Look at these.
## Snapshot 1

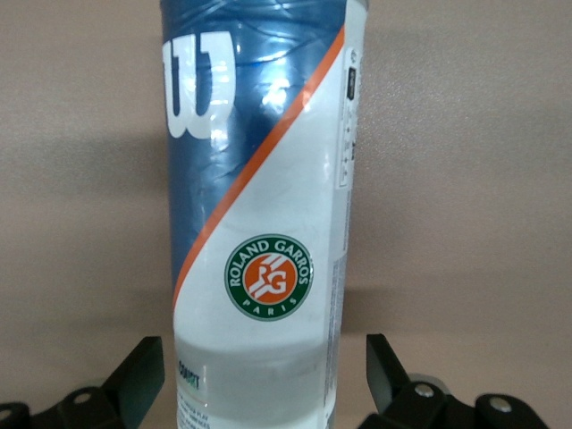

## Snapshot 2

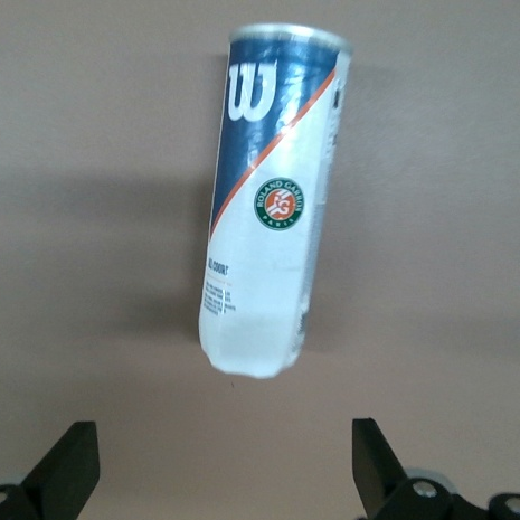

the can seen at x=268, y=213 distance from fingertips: 5.2 inches
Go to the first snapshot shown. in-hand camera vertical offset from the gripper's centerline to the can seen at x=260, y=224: Up by 2.5 inches
